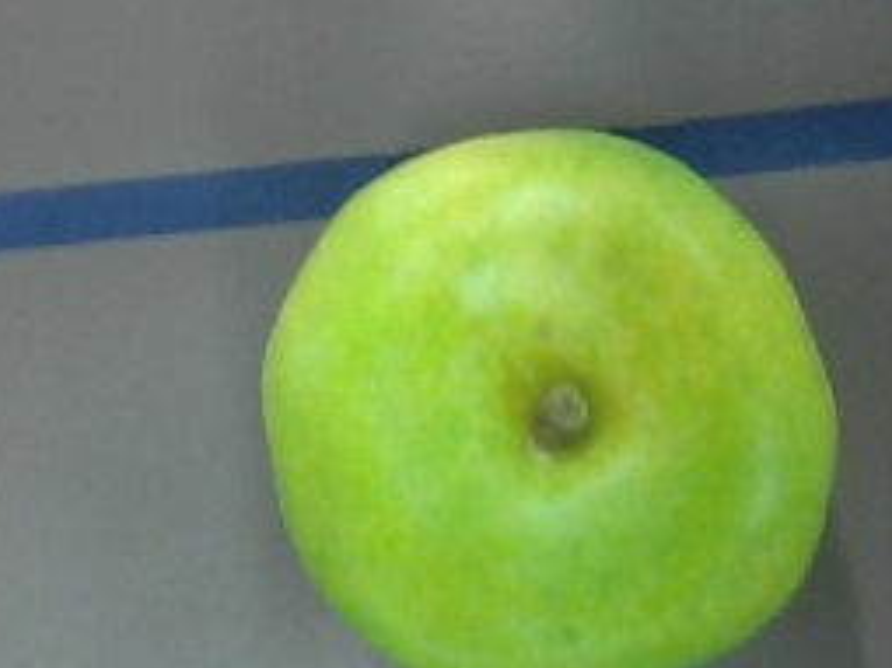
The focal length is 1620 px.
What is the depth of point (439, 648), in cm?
22.1
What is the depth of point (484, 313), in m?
0.21
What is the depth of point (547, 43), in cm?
25.8
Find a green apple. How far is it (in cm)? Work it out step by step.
Pixel: (557, 431)
Edges: (286, 516), (802, 318)
Size in the image = √((802 − 286)² + (516 − 318)²) = 553 px
Actual size ≈ 7.6 cm
Depth = focal length × actual size ÷ size in the image = 1620 × 7.6 ÷ 553 = 22.3 cm
